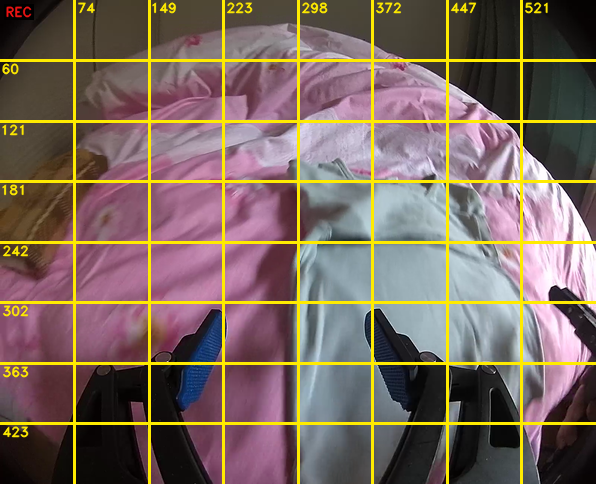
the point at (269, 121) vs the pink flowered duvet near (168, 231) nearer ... pink flowered duvet near (168, 231)
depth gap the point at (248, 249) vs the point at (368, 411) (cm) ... 8
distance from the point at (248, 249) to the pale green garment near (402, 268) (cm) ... 14
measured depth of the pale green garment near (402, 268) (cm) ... 19
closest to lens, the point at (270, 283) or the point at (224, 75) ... point at (270, 283)
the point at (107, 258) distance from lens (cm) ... 17
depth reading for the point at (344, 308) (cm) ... 16
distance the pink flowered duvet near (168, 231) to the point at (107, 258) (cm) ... 7
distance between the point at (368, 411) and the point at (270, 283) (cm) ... 12
